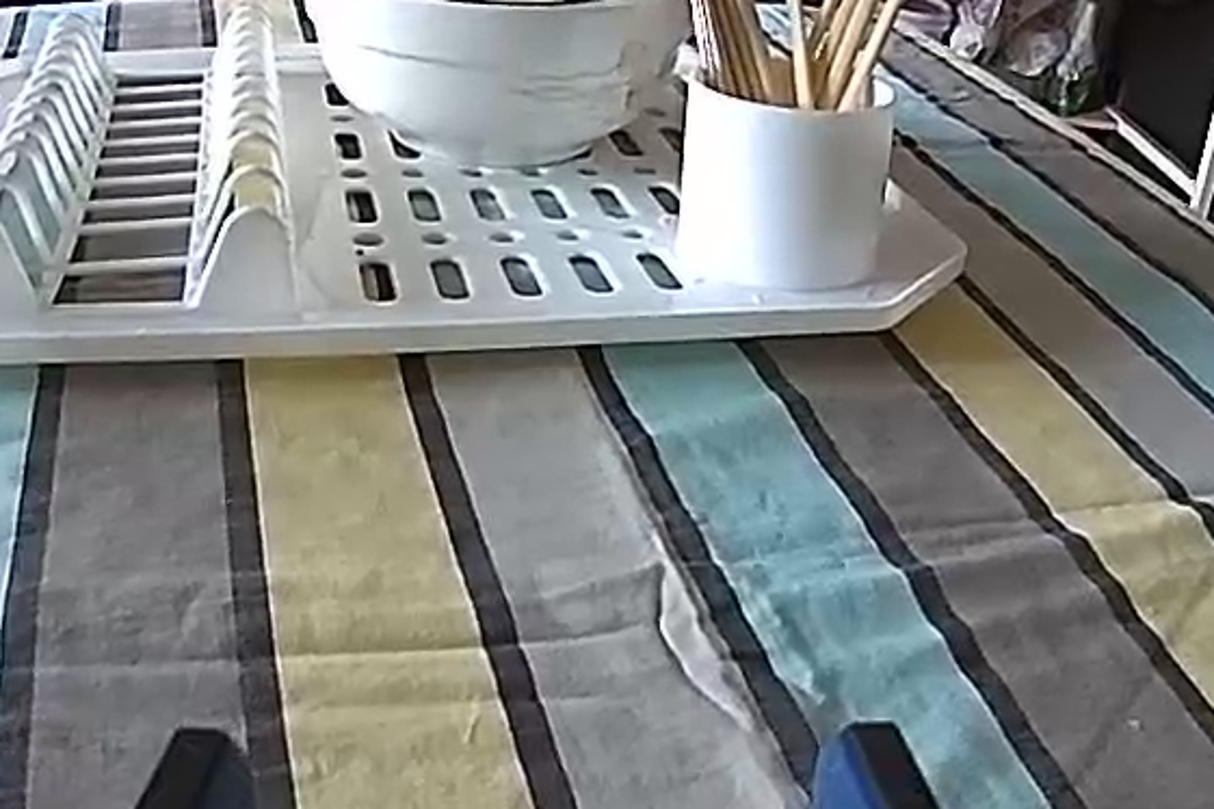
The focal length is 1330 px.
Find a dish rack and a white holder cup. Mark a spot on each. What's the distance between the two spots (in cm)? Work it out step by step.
Dish rack: at (83, 200), depth ≈ 45.2 cm
White holder cup: at (780, 189), depth ≈ 39.7 cm
Offset in the image plane ≈ 23.5 cm
Depth offset = 45.2 − 39.7 = 5.5 cm
Total distance = √(offset in the image plane² + depth offset²) = √(23.5² + 5.5²) = 24.1 cm
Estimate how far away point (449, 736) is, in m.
0.25
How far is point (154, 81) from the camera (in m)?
0.57
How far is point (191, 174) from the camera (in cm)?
47.4
